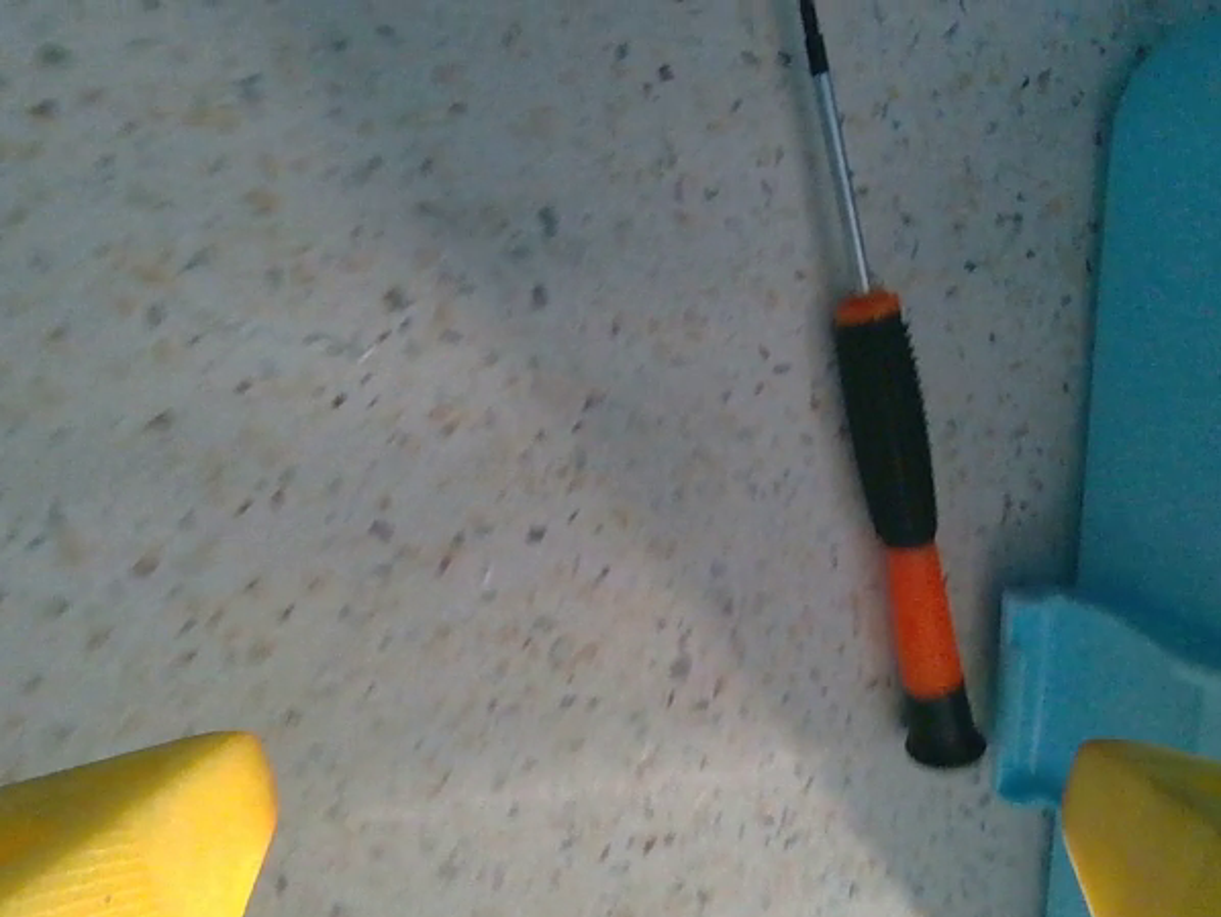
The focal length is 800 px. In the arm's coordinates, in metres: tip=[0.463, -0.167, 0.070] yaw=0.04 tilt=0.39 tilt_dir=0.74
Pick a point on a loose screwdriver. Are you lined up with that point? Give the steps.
Loose screwdriver: at (897, 493)
Spot straight below the gripper: (576, 615)
Offset right in the picture ≈ 0.057 m
Offset up in the picture ≈ 0.022 m
Picture right, in the arm's axes = (cos(yaw), sin(yaw)) = (cos(0.04), sin(0.04)) = (0.999, 0.040)
Picture up, in the arm's axes = (-sin(yaw), cos(yaw)) = (-0.040, 0.999)
Move = offset right × picture right + offset up × picture up = 0.057 × (0.999, 0.040) + 0.022 × (-0.040, 0.999) = (0.056, 0.024) m
New position = tip + move = (0.463, -0.167) + (0.056, 0.024) = (0.519, -0.143) m
Length of the move = √(0.056² + 0.024²) = 0.061 m
Lined up (within 0.02 m)? 0.061 ≥ 0.02, so no
